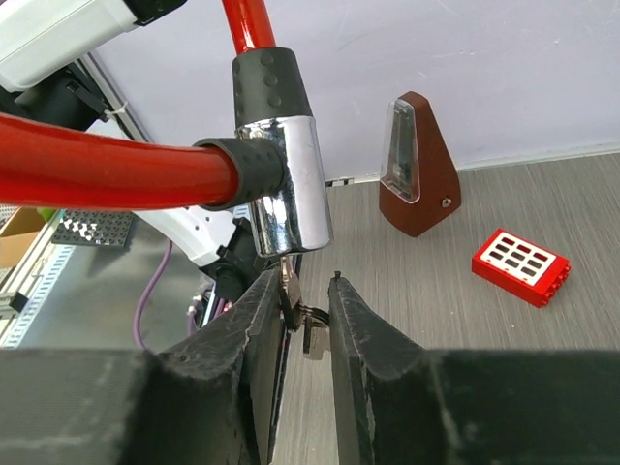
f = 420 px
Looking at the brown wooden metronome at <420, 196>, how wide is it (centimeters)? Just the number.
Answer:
10.1
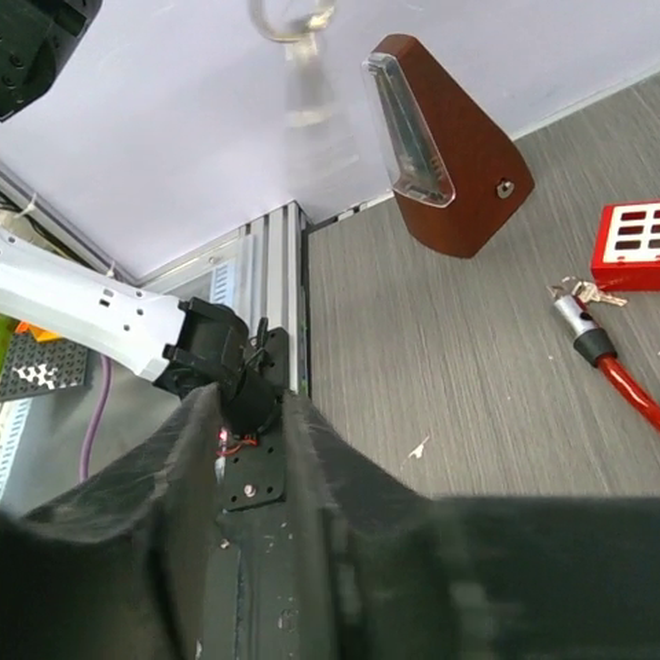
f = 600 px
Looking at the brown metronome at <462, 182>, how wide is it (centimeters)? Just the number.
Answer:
9.8
